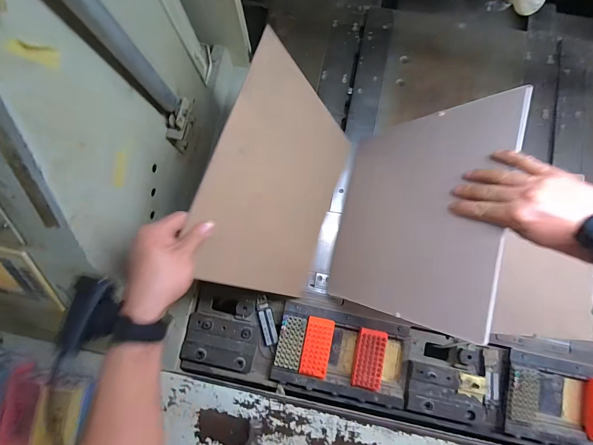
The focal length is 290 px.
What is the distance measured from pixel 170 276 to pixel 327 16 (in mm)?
754

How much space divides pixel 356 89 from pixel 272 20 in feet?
0.954

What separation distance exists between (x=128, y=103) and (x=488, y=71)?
806 millimetres

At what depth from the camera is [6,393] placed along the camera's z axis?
491 millimetres

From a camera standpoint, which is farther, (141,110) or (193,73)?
(193,73)

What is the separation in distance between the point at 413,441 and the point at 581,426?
14.63 inches

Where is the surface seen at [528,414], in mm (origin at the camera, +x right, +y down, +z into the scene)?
(458, 378, 573)

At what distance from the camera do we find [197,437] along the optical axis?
53.8cm

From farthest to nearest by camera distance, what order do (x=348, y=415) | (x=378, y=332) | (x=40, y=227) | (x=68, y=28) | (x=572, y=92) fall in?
(x=572, y=92), (x=378, y=332), (x=348, y=415), (x=40, y=227), (x=68, y=28)

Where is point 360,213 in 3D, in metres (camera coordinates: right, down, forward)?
(0.143, -0.021, 0.651)

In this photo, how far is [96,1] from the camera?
10.67 inches

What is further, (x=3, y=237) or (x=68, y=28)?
(x=3, y=237)

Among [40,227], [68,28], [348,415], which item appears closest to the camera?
[68,28]

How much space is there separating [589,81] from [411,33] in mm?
451

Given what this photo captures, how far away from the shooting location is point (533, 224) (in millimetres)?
323

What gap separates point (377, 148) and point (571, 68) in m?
0.515

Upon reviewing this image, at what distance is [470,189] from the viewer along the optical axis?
39.6cm

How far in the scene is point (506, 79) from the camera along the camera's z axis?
0.710 m

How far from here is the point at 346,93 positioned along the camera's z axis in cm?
70.7

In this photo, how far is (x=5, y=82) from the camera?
0.776 ft

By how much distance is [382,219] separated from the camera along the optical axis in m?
0.635

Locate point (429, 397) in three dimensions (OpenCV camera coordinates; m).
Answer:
(0.271, 0.356, 0.592)

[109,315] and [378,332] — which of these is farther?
[378,332]
